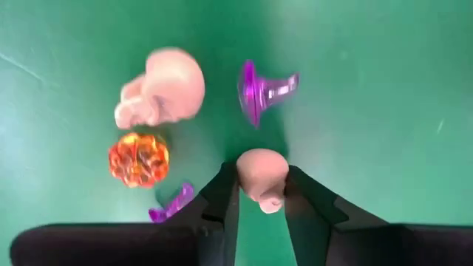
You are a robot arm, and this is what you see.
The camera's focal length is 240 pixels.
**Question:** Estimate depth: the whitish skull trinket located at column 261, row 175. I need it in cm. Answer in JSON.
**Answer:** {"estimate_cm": 8.7}

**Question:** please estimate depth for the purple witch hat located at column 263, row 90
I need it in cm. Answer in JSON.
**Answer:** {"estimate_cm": 8.1}

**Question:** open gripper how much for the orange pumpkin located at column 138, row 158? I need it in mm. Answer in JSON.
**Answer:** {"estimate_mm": 21}

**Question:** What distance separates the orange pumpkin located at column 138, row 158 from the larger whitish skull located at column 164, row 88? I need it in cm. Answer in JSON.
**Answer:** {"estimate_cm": 2.8}

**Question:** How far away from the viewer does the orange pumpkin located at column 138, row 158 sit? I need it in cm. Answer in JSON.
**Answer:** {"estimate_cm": 8.3}

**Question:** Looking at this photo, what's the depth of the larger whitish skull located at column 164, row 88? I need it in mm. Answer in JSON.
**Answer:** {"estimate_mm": 73}

